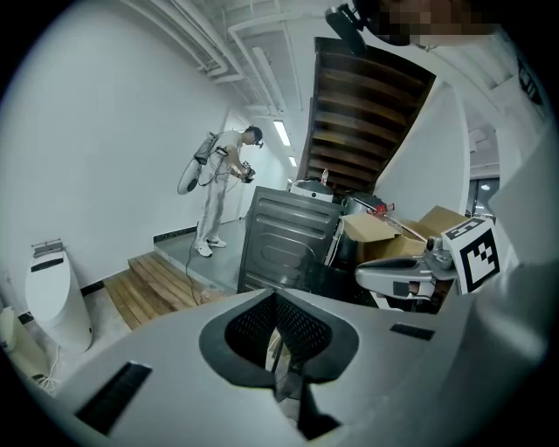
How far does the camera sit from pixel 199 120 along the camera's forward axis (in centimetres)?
133.2

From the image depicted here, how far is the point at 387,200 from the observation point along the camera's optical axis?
173.4 centimetres

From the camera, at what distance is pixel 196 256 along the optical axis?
1323 millimetres

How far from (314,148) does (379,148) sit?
1.002 metres

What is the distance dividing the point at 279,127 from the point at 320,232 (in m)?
2.770

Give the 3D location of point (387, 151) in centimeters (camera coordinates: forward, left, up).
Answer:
(150.5, -161.8, 107.9)

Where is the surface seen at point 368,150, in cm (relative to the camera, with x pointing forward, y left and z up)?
(157.0, -129.6, 106.3)

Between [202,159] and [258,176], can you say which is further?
[258,176]

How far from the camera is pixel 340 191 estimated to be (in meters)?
2.403

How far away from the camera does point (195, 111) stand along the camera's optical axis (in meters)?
1.201

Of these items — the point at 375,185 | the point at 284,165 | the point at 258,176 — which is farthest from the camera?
the point at 284,165

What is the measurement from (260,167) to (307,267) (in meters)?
3.553

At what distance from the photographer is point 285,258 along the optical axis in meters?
0.786

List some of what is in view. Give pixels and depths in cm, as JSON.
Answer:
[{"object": "person", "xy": [223, 175], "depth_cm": 133.3}, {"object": "metal appliance", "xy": [288, 236], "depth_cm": 75.9}]

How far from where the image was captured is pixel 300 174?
2461 mm

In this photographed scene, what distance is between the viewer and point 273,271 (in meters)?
0.819

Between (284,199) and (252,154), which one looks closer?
(284,199)

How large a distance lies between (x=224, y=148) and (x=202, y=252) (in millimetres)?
1147
